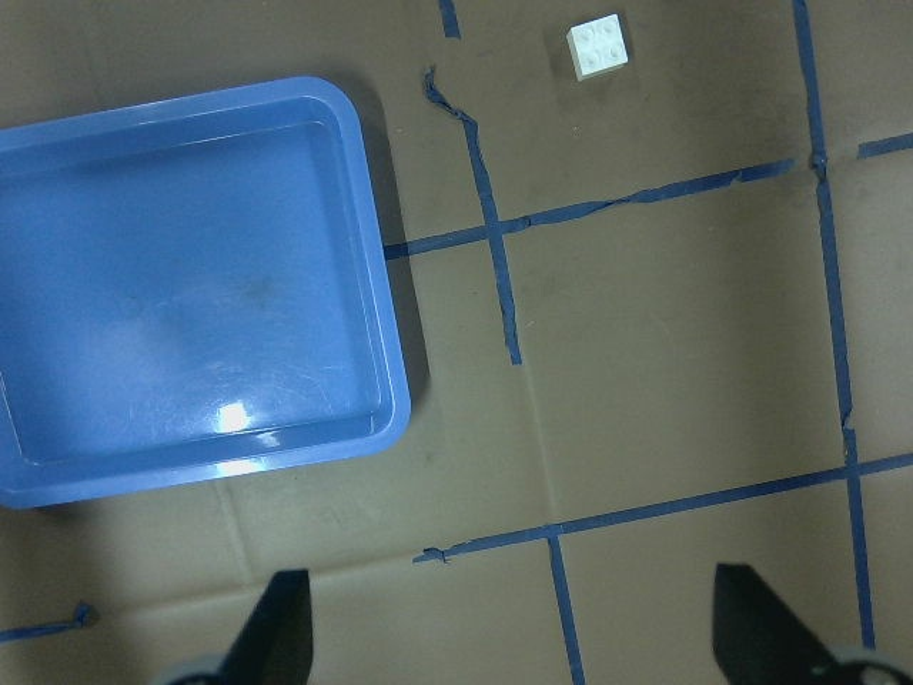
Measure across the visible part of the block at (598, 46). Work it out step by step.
True span ≈ 3.6 cm
Edges: (570, 55), (624, 39)
Apparent span = √((624 − 570)² + (55 − 39)²) = 56 px
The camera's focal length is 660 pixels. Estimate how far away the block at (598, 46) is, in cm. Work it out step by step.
Depth = focal length × true span / apparent span = 660 × 3.6 / 56 = 42.4 cm
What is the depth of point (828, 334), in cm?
49.4
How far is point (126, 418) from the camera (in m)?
0.509
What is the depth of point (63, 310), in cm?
49.4
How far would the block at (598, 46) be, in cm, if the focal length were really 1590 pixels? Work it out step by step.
Depth = focal length × true span / apparent span = 1590 × 3.6 / 56 = 102.2 cm
